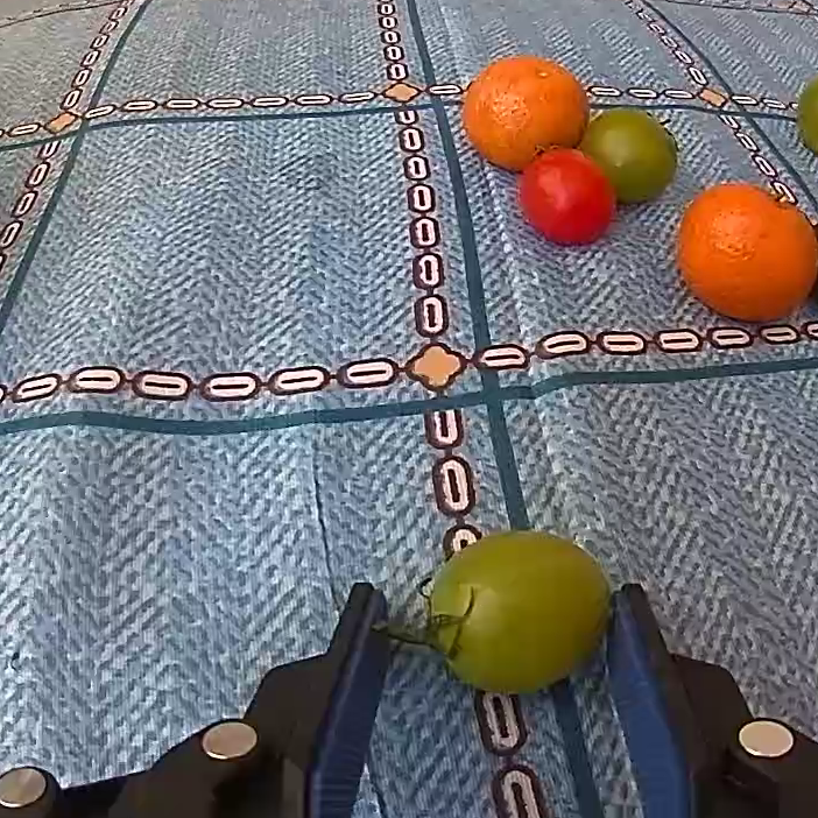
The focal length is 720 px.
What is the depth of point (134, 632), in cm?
11.8
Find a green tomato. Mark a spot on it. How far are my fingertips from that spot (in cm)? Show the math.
Where the fingertips would meet: at (490, 614), depth ≈ 13.1 cm
Green tomato: at (522, 601), depth ≈ 10.9 cm
Forward = object depth - fingertip depth = 10.9 - 13.1 = -2.2 cm
Right of the fingertips ≈ 0.5 cm
Down from the fingertips ≈ -0.8 cm
Distance = √(forward² + right² + down²) = √((-2.2)² + 0.5² + (-0.8)²) = 2.4 cm
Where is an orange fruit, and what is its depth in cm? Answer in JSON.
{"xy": [748, 249], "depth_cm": 16.5}
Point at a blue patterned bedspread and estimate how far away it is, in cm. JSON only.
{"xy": [198, 333], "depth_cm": 16.1}
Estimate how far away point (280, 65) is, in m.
0.24
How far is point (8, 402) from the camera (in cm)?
14.0
